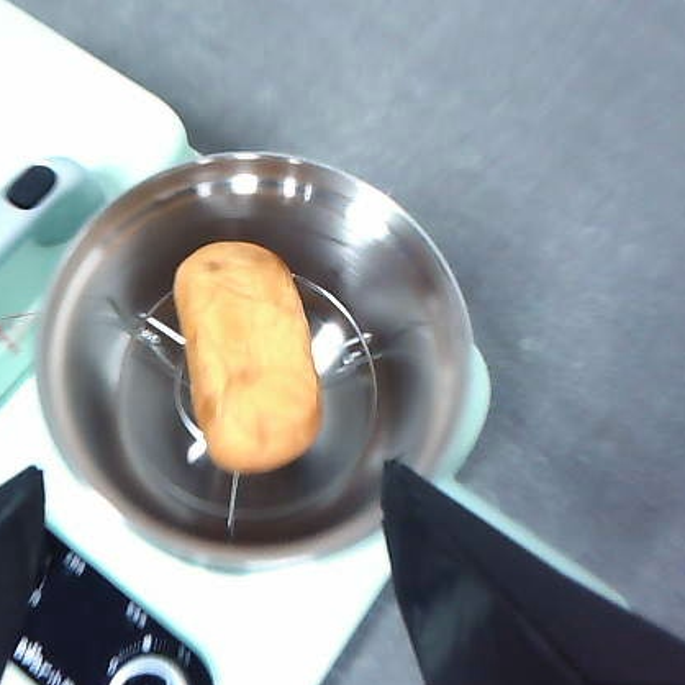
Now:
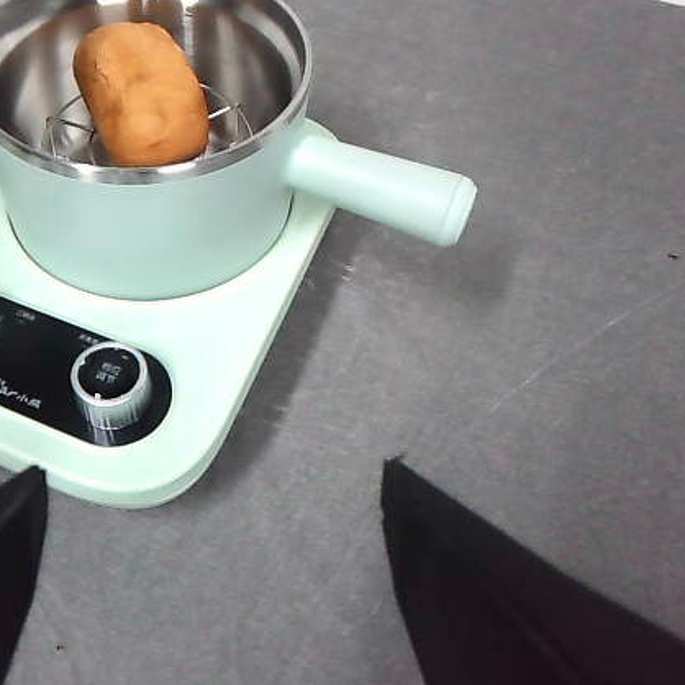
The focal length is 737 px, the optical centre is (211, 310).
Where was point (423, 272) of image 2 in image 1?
[546, 525]
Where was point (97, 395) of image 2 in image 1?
out of view
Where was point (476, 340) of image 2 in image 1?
hidden
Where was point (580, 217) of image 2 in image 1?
out of view
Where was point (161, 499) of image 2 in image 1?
out of view
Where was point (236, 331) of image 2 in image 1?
[301, 644]
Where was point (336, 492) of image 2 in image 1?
out of view
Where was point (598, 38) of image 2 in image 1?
out of view
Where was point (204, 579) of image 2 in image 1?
out of view
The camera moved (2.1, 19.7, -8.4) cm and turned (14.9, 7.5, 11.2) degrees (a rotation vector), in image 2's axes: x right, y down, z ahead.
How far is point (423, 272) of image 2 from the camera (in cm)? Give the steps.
Match in image 1: (546, 525)
Lens distortion: small
Corrected for the turn = (546, 525) rotated by (-14.9, -7.5, -11.2) degrees = (519, 668)
Parallax in y = 668 - 272 = 396 px
Pixels from centre = 668 - 310 = 358 px
Depth = (focal length × move down - pixels from centre × move ahead) / parallax = (737 × 19.7 - 358 × (-8.4)) / 396 = (14518.9 - (-3007.2)) / 396 = 17526.1 / 396 = 44.3 cm
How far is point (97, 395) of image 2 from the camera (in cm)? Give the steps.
Match in image 1: out of view, so can't triangulate
Estimated depth ≈ 30.8 cm
